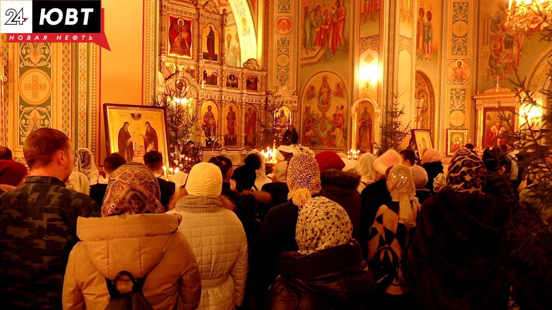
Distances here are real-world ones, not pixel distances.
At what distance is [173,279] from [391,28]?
15.7m

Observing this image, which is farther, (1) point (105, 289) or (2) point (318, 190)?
(2) point (318, 190)

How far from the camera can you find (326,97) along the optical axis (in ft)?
61.8

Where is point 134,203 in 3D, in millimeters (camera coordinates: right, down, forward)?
(-656, 224, 2180)

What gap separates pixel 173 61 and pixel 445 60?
37.1 feet

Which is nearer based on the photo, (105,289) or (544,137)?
(105,289)

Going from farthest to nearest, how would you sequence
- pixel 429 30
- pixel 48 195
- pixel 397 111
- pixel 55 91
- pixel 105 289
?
1. pixel 429 30
2. pixel 397 111
3. pixel 55 91
4. pixel 48 195
5. pixel 105 289

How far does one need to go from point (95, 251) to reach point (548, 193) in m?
2.45

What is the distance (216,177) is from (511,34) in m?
19.0

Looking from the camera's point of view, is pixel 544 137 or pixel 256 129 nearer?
pixel 544 137

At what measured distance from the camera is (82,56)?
8.52m

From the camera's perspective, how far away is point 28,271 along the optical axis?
249 centimetres

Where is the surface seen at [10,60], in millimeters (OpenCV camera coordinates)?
(-4544, -1610, 8047)

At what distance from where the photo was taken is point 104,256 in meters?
2.04

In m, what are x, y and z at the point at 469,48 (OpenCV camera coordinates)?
(8.13, -4.50, 19.83)

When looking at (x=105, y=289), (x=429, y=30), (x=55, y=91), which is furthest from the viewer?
(x=429, y=30)

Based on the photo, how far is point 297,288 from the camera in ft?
7.97

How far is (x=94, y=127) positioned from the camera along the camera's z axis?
8656mm

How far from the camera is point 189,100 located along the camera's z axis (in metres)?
16.6

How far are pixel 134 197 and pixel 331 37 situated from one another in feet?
56.9

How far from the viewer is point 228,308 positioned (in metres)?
2.96

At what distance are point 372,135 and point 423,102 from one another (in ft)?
14.1

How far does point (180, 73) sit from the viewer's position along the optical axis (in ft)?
54.0
